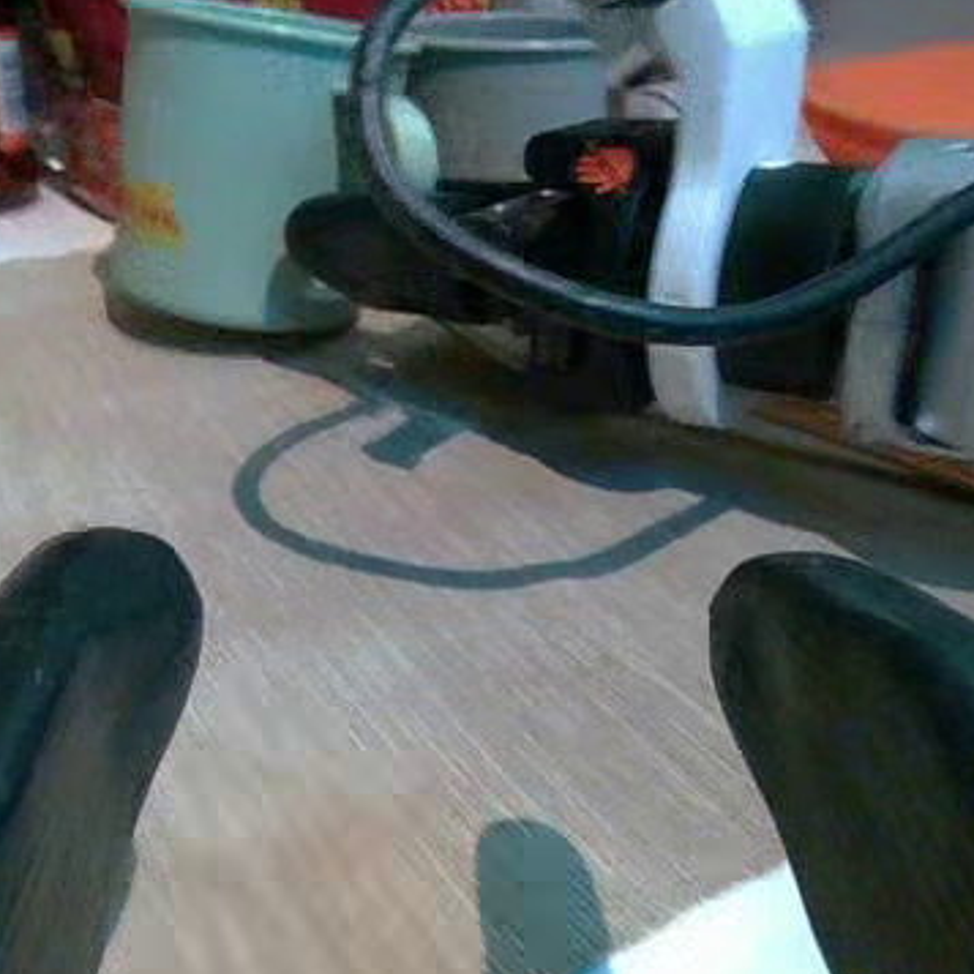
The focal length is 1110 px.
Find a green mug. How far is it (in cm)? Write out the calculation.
Pixel: (230, 80)
Edges: (228, 328), (248, 6)
Size in pixels = sqrt((248 - 228)**2 + (328 - 6)**2) = 323 px
Physical size ~ 8.2 cm
Distance = focal length * physical size / size in pixels = 1110 * 8.2 / 323 = 28.2 cm
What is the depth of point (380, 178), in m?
0.164
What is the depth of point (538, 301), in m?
0.161
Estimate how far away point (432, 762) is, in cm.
16.8
